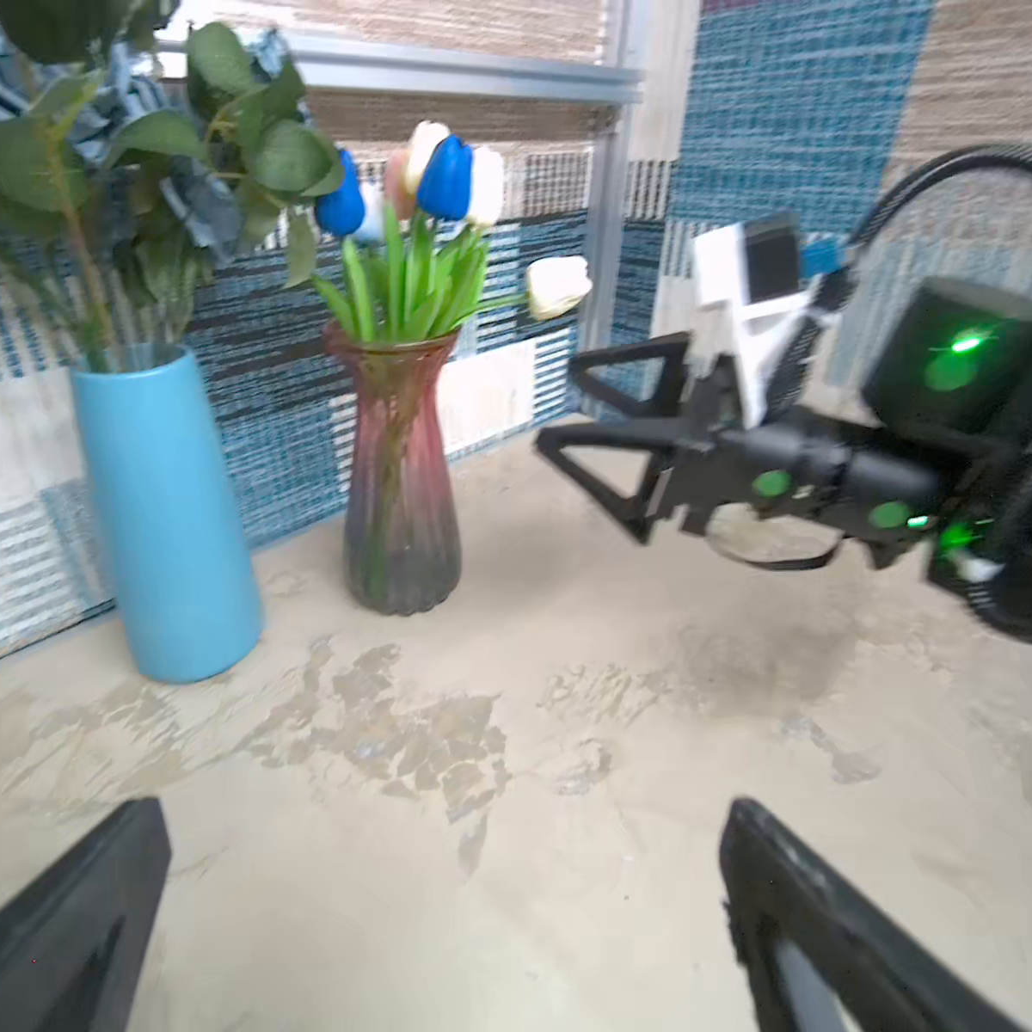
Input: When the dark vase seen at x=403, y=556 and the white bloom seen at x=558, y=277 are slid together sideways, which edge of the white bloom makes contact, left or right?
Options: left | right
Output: left
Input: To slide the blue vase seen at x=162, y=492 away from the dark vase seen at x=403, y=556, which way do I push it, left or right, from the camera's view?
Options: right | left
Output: left
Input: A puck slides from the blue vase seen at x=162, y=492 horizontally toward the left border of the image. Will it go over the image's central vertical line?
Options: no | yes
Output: no
